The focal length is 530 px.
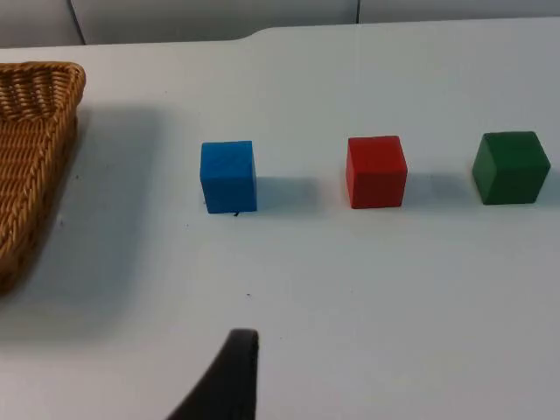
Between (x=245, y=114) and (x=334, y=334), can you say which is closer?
(x=334, y=334)

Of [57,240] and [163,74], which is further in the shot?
[163,74]

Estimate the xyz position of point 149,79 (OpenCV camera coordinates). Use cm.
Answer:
(-15.8, -17.8, 65.2)

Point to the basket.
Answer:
(35,157)

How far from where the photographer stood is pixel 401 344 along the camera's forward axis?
1.332 ft

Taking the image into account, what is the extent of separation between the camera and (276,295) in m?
0.439

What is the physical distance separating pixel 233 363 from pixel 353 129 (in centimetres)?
50.5

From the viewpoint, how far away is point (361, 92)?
62.1 cm

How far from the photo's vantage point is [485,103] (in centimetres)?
59.8

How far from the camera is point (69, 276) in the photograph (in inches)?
18.05

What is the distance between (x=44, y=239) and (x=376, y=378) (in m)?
0.315

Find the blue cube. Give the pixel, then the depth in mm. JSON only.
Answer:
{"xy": [228, 178], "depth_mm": 467}

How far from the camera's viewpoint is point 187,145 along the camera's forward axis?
0.568m

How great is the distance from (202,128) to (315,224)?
0.609ft

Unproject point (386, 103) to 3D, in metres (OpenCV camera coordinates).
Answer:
(0.121, -0.139, 0.605)

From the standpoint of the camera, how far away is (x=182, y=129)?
23.08 inches

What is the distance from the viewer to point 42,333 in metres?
0.422

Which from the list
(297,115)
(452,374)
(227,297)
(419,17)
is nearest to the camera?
(452,374)

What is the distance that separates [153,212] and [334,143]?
20.1cm
